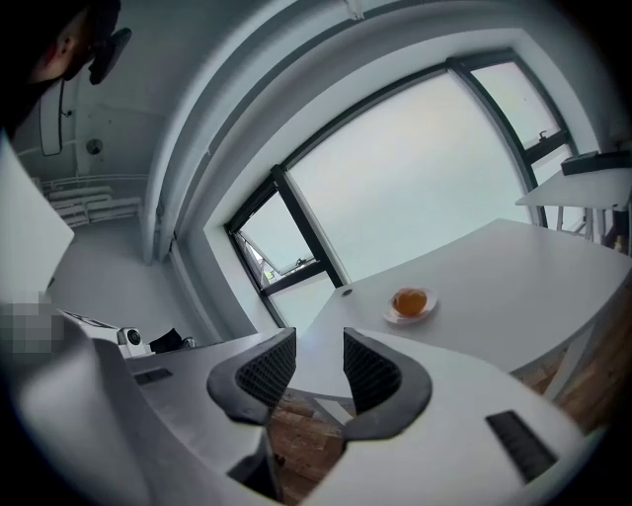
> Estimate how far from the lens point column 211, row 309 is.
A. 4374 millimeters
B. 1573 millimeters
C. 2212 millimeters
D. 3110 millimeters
B.
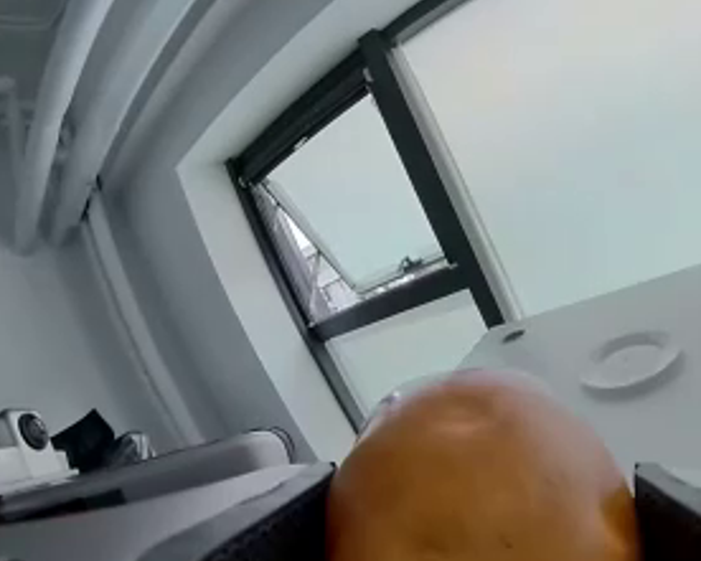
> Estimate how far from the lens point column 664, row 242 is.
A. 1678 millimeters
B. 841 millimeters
B.
